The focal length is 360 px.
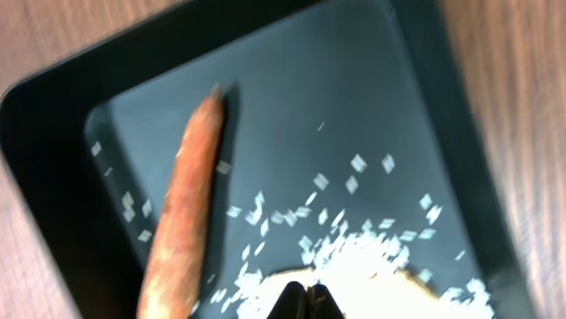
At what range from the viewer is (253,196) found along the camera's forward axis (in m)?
0.18

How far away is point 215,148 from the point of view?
0.18 meters

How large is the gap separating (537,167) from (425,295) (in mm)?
80

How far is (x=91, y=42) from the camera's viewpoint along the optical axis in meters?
0.20

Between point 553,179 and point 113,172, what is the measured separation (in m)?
0.22

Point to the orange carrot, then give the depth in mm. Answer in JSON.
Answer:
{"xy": [182, 221], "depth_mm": 180}

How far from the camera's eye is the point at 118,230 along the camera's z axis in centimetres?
19.8

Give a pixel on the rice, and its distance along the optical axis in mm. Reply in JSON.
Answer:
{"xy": [395, 295], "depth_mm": 174}

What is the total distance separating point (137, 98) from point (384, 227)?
14.1 centimetres

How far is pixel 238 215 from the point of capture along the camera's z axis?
187mm

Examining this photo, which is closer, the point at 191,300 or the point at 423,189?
the point at 423,189

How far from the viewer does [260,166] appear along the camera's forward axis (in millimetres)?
182

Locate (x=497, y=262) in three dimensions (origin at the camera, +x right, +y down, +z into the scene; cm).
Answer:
(10.0, 4.8, 15.9)

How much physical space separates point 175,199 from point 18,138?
7.2 cm

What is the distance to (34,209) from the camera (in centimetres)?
16.4

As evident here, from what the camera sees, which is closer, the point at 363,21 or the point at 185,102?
the point at 363,21

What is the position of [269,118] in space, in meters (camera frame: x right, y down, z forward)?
(-0.006, -0.020, 0.178)

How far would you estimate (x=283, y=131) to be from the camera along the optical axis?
0.18 meters

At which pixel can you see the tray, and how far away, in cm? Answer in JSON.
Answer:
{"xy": [41, 128], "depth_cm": 17.5}
